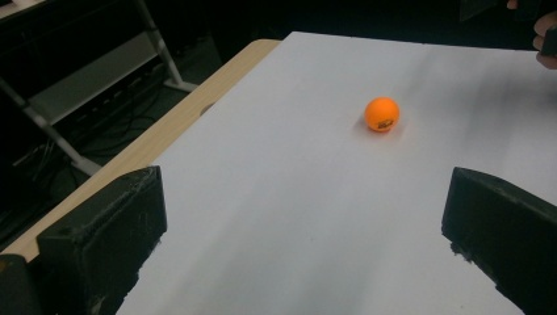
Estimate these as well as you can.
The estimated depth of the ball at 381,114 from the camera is 0.322 m.
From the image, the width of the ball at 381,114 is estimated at 0.039 m.
